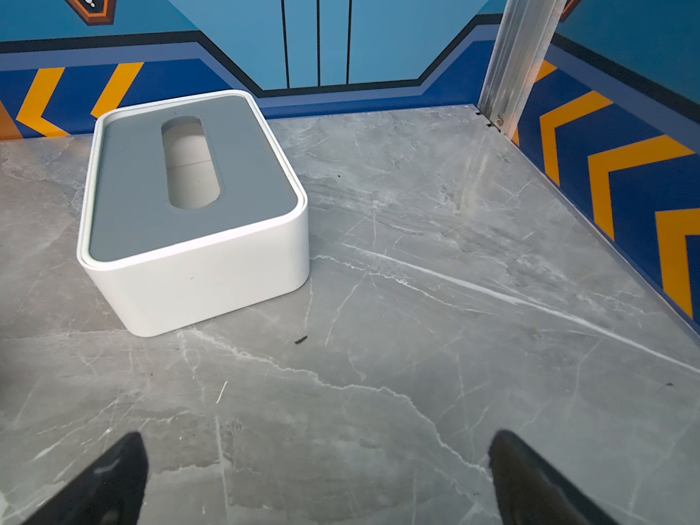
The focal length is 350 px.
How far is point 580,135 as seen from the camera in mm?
370

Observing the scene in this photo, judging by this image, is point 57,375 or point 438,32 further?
point 438,32

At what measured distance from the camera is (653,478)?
0.176 m

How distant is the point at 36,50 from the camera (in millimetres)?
324

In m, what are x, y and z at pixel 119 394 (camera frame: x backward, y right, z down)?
(-0.180, -0.126, 0.067)

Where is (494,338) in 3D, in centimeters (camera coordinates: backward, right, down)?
(-21.8, 8.5, 4.2)

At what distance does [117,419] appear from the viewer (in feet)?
0.563

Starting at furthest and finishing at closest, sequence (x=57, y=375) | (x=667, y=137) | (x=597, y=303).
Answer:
(x=667, y=137), (x=597, y=303), (x=57, y=375)

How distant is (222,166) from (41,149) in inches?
10.50

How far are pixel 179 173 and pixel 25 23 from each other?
0.925 ft

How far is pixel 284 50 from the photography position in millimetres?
379

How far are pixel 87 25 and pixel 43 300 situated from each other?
0.912 ft

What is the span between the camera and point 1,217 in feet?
0.856

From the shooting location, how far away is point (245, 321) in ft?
0.704

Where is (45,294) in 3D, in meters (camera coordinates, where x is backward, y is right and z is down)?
(-0.217, -0.207, 0.020)

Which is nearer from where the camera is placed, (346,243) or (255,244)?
(255,244)

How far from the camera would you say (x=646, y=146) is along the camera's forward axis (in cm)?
31.0

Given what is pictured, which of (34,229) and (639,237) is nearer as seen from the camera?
(34,229)

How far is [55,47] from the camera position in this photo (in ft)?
1.070

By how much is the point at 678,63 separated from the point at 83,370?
0.455 m

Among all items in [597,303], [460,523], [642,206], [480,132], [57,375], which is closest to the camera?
[460,523]

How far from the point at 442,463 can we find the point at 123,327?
194mm

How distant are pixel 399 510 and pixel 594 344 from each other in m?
0.148
